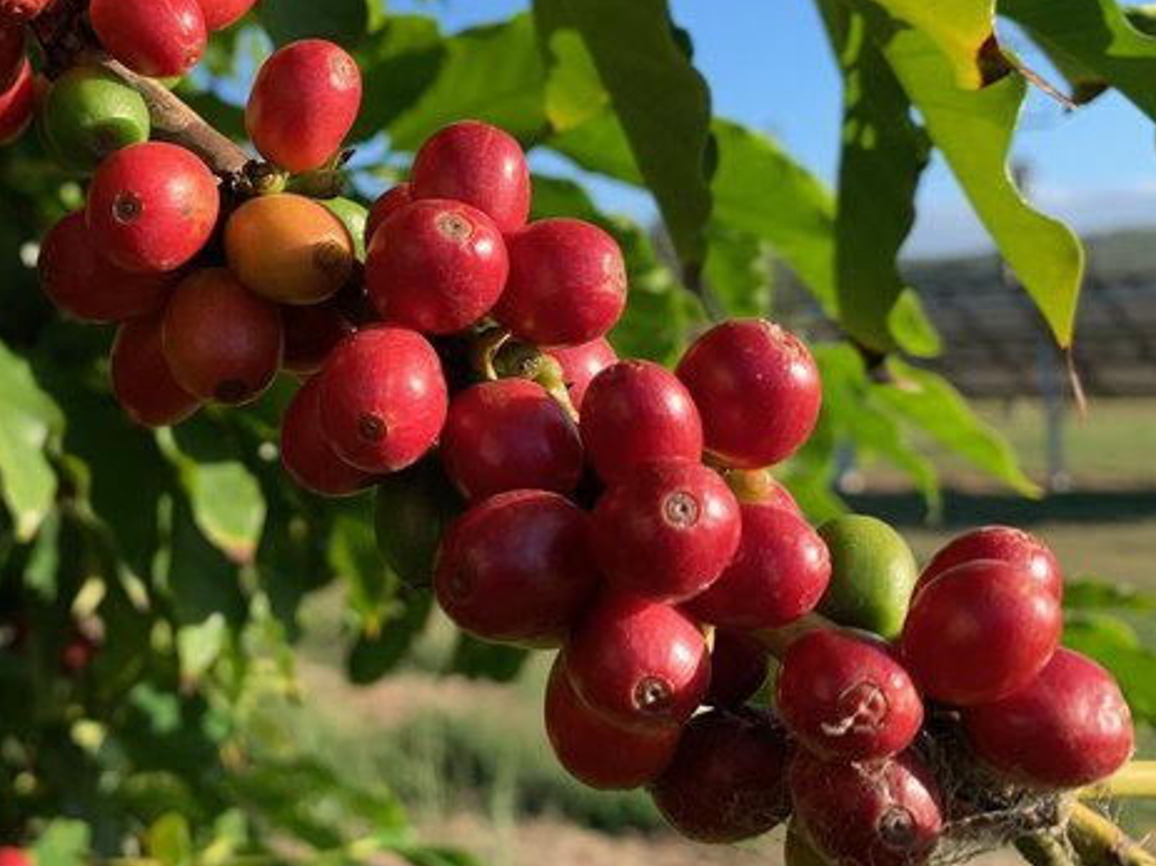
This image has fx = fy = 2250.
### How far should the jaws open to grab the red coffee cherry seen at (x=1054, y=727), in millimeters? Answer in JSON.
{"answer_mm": 11}

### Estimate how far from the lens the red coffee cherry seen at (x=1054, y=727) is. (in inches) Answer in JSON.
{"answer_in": 8.2}

